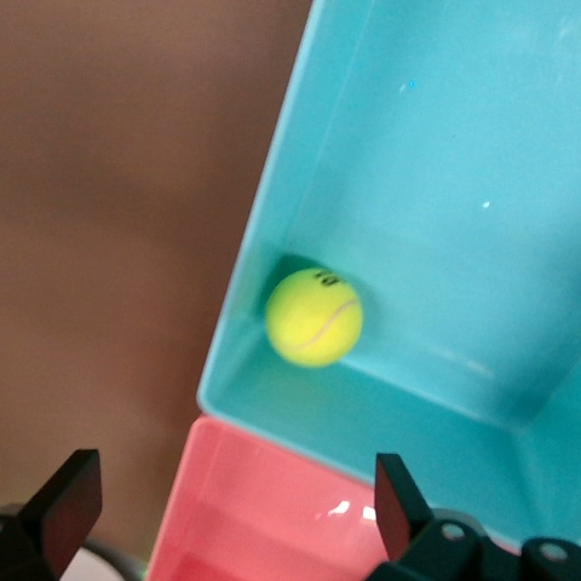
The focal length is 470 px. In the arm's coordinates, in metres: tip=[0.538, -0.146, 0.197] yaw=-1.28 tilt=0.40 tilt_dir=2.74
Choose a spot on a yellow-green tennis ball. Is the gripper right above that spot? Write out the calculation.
Yellow-green tennis ball: pixel (314, 315)
Where the gripper would land: (314, 293)
Offset right in the image ≈ 0.000 m
Offset up in the image ≈ -0.013 m
Image right, in the arm's axes = (cos(yaw), sin(yaw)) = (cos(-1.28), sin(-1.28)) = (0.287, -0.958)
Image up, in the arm's axes = (-sin(yaw), cos(yaw)) = (0.958, 0.287)
Move = offset right · image right + offset up · image up = 0.000 · (0.287, -0.958) + (-0.013) · (0.958, 0.287) = (-0.012, -0.004) m
New position = tip + move = (0.538, -0.146) + (-0.012, -0.004) = (0.526, -0.150) m
Distance to move = √((-0.012)² + (-0.004)²) = 0.013 m
Lined up (within 0.02 m)? 0.013 < 0.02, so yes
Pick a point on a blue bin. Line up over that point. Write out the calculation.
Blue bin: pixel (461, 162)
Where the gripper would land: (314, 293)
Offset right in the image ≈ 0.082 m
Offset up in the image ≈ 0.076 m
Image right, in the arm's axes = (cos(yaw), sin(yaw)) = (cos(-1.28), sin(-1.28)) = (0.287, -0.958)
Image up, in the arm's axes = (-sin(yaw), cos(yaw)) = (0.958, 0.287)
Move = offset right · image right + offset up · image up = 0.082 · (0.287, -0.958) + 0.076 · (0.958, 0.287) = (0.096, -0.057) m
New position = tip + move = (0.538, -0.146) + (0.096, -0.057) = (0.634, -0.203) m
Distance to move = √(0.096² + (-0.057)²) = 0.112 m
Lined up to begin with (within 0.02 m)? 0.112 ≥ 0.02, so no
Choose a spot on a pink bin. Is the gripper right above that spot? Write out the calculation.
Pink bin: pixel (258, 513)
Where the gripper would land: (314, 293)
Offset right in the image ≈ -0.060 m
Offset up in the image ≈ -0.275 m
Image right, in the arm's axes = (cos(yaw), sin(yaw)) = (cos(-1.28), sin(-1.28)) = (0.287, -0.958)
Image up, in the arm's axes = (-sin(yaw), cos(yaw)) = (0.958, 0.287)
Move = offset right · image right + offset up · image up = -0.060 · (0.287, -0.958) + (-0.275) · (0.958, 0.287) = (-0.281, -0.021) m
New position = tip + move = (0.538, -0.146) + (-0.281, -0.021) = (0.257, -0.167) m
Distance to move = √((-0.281)² + (-0.021)²) = 0.282 m
Lined up (within 0.02 m)? 0.282 ≥ 0.02, so no
